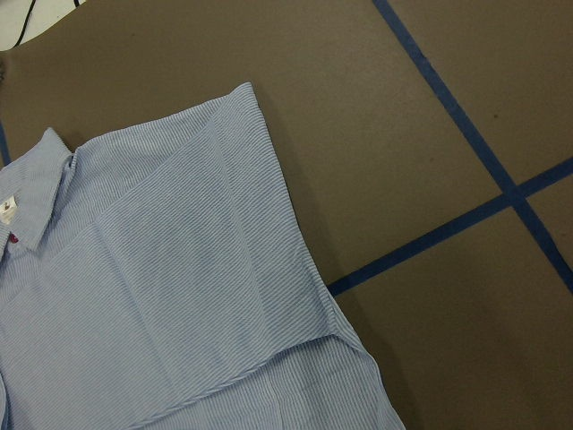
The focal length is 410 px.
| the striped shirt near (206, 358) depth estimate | 322 mm |
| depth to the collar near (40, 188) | 407 mm |
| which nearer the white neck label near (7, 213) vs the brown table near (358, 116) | the brown table |
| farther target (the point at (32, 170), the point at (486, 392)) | the point at (32, 170) |
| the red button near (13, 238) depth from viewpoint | 412 mm |
